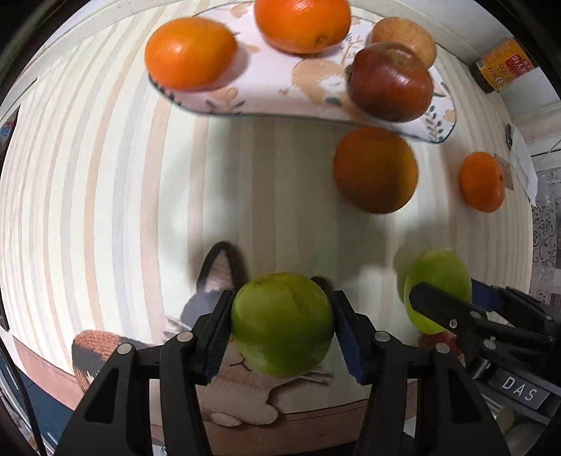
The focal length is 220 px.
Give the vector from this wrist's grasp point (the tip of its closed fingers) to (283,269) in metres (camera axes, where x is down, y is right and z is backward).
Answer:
(-0.014, 0.001, -0.012)

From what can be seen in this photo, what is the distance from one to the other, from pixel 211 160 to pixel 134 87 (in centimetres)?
12.0

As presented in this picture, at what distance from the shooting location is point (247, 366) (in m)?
0.139

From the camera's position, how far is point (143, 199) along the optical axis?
0.425 ft

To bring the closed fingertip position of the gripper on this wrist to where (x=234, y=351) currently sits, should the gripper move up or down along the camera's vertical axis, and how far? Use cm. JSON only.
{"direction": "down", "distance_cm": 4.7}

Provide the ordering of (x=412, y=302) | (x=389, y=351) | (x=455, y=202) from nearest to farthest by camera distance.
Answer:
(x=389, y=351) < (x=412, y=302) < (x=455, y=202)

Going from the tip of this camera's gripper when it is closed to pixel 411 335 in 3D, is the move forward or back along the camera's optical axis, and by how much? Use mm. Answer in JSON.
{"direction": "forward", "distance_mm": 26}

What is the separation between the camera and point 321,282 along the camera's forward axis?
14.6 centimetres

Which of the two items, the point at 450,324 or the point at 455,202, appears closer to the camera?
the point at 450,324

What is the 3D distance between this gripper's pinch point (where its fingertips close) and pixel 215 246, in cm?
5.2

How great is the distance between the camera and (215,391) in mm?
136

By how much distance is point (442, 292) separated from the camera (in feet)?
0.270

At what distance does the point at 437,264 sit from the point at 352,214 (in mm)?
70

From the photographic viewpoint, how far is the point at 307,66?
136mm

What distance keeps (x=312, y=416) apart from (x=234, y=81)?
0.948ft

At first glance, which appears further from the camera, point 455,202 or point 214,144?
point 455,202

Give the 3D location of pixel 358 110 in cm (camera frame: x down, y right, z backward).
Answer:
(-9.8, 5.8, -13.7)

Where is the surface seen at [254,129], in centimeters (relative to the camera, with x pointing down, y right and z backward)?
(-7.8, -2.0, -13.9)

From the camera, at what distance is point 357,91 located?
4.67 inches

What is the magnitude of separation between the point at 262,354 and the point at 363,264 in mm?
101

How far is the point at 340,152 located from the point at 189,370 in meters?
0.127

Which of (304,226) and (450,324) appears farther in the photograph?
(304,226)

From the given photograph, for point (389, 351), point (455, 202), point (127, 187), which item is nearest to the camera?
point (389, 351)

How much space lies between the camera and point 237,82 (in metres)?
0.129

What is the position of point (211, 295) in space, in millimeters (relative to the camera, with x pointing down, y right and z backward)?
(38, -48, -137)

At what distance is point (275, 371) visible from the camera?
83mm

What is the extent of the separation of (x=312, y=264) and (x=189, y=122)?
0.137 m
